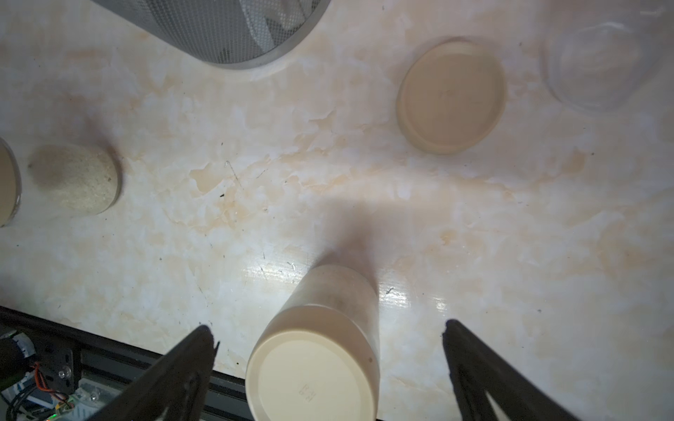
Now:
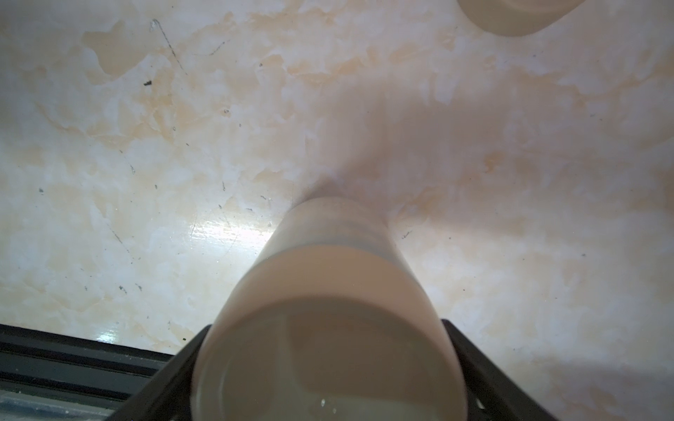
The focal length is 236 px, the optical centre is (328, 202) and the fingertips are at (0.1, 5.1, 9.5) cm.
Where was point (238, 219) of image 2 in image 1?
[273, 277]
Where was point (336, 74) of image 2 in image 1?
[332, 185]
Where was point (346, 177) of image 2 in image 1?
[342, 249]
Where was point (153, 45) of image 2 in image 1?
[225, 174]
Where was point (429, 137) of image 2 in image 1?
[397, 221]
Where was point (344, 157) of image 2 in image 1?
[340, 236]
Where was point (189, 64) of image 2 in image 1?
[245, 184]
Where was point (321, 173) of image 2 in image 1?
[325, 246]
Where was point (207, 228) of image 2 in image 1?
[254, 284]
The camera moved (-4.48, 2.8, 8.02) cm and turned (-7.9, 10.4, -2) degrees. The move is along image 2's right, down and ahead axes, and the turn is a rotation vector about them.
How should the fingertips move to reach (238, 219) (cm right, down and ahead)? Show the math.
In image 1: (273, 277)
Lens distortion: small, but non-square pixels can throw off triangulation
Estimated depth ≈ 17.8 cm
Right of the camera ≈ -6.8 cm
Down from the camera ≈ 1.1 cm
Offset = (right, down, depth) - fingertips = (-6.8, 1.1, 17.8) - (0.1, 5.1, 9.5) = (-6.9, -4.0, 8.3) cm
Between the fingers? no
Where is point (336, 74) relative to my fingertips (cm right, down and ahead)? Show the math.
In image 1: (332, 185)
Lens distortion: small, but non-square pixels can throw off triangulation
Estimated depth ≈ 15.7 cm
Right of the camera ≈ 0.6 cm
Down from the camera ≈ -7.9 cm
Offset = (right, down, depth) - fingertips = (0.6, -7.9, 15.7) - (0.1, 5.1, 9.5) = (0.5, -13.0, 6.2) cm
Between the fingers? no
